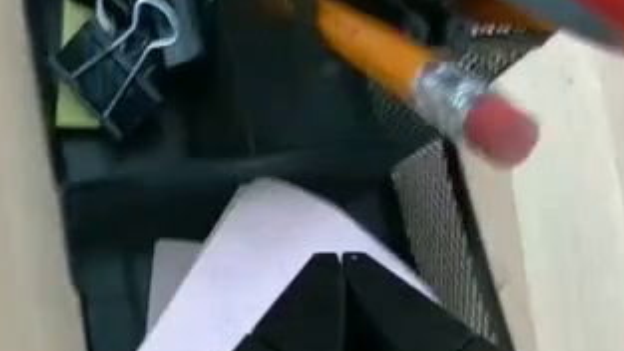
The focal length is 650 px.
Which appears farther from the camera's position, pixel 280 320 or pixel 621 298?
pixel 621 298

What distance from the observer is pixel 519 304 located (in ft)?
0.705

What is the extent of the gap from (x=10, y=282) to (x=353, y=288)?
12.9cm

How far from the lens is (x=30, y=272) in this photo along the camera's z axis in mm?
180

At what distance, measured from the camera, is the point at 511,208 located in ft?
0.737

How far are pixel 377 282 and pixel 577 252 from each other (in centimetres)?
15.7

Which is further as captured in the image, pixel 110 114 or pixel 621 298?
pixel 621 298

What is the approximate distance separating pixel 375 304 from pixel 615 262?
175 millimetres

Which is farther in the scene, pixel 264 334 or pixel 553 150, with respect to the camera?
pixel 553 150

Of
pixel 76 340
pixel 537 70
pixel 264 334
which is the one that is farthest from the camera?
pixel 537 70

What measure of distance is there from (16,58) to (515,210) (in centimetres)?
17.1

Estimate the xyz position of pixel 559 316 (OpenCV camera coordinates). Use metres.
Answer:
(0.081, 0.046, 0.217)

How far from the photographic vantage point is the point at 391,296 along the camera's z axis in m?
0.086

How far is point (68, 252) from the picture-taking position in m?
0.183

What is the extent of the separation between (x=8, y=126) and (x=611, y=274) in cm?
20.3

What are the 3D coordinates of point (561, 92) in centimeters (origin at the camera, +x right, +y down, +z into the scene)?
(9.2, -3.1, 24.4)

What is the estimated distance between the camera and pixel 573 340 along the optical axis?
0.216 meters

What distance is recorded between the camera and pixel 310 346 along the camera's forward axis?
0.234ft

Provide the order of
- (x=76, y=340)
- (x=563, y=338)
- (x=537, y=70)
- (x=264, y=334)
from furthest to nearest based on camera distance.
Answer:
(x=537, y=70), (x=563, y=338), (x=76, y=340), (x=264, y=334)

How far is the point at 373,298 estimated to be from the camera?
0.279ft

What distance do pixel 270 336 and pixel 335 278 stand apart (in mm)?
21

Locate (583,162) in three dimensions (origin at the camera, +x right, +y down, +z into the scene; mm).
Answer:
(97, -5, 238)

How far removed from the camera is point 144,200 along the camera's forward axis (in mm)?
163
